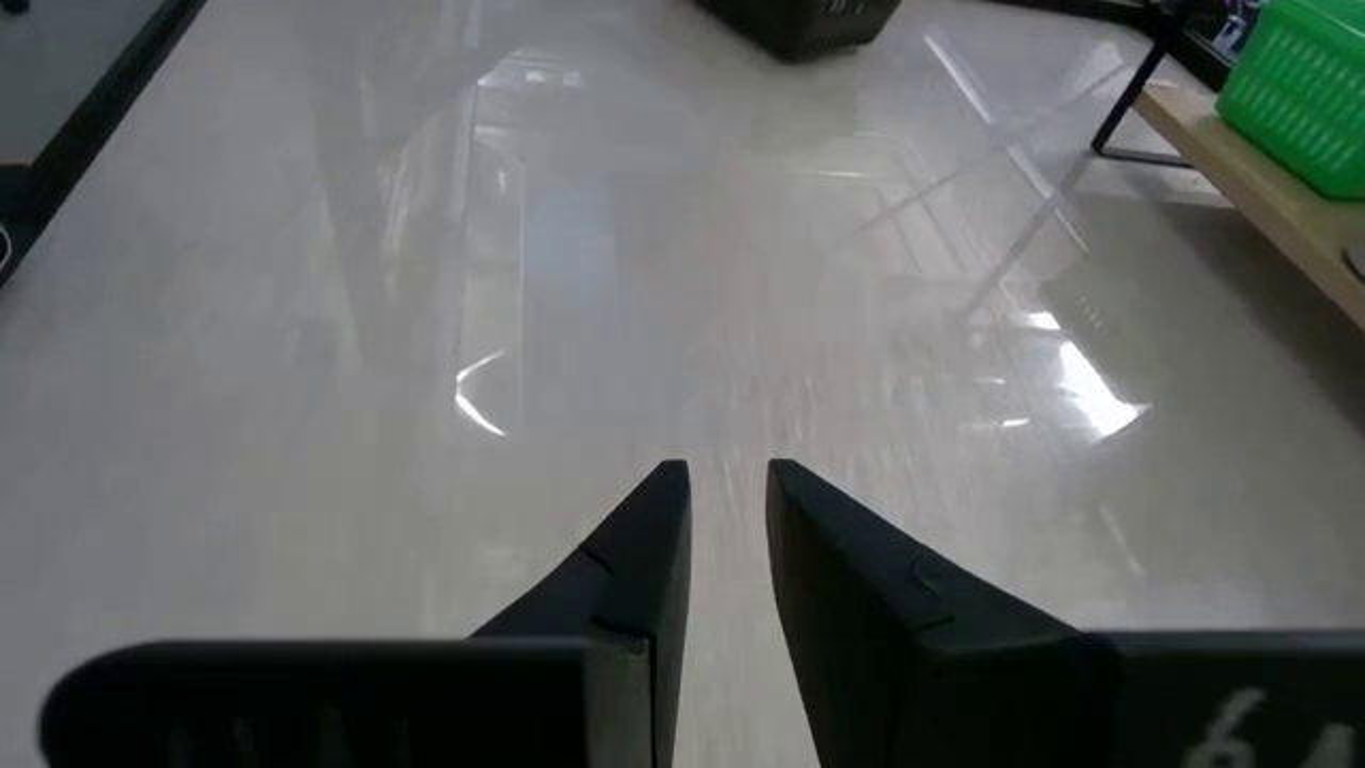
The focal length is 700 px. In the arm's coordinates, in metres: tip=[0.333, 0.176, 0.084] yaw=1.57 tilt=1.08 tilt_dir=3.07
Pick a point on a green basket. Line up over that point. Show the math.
Green basket: at (1291, 99)
Going straight down, the gripper lands at: (667, 701)
Error right in the image ≈ 0.325 m
Error up in the image ≈ 0.305 m
Image right, in the arm's axes = (cos(yaw), sin(yaw)) = (cos(1.57), sin(1.57)) = (0.001, 1.000)
Image up, in the arm's axes = (-sin(yaw), cos(yaw)) = (-1.000, 0.001)
Move = error right × image right + error up × image up = 0.325 × (0.001, 1.000) + 0.305 × (-1.000, 0.001) = (-0.305, 0.325) m
New position = tip + move = (0.333, 0.176) + (-0.305, 0.325) = (0.028, 0.501) m
Distance to move = √((-0.305)² + 0.325²) = 0.446 m
Lined up to begin with (within 0.02 m)? 0.446 ≥ 0.02, so no
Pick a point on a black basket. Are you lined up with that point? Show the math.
Black basket: at (813, 30)
Going straight down, the gripper lands at: (667, 701)
Error right in the image ≈ 0.084 m
Error up in the image ≈ 0.403 m
Image right, in the arm's axes = (cos(yaw), sin(yaw)) = (cos(1.57), sin(1.57)) = (0.001, 1.000)
Image up, in the arm's axes = (-sin(yaw), cos(yaw)) = (-1.000, 0.001)
Move = error right × image right + error up × image up = 0.084 × (0.001, 1.000) + 0.403 × (-1.000, 0.001) = (-0.403, 0.084) m
New position = tip + move = (0.333, 0.176) + (-0.403, 0.084) = (-0.070, 0.260) m
Distance to move = √((-0.403)² + 0.084²) = 0.412 m
Lined up (within 0.02 m)? 0.412 ≥ 0.02, so no
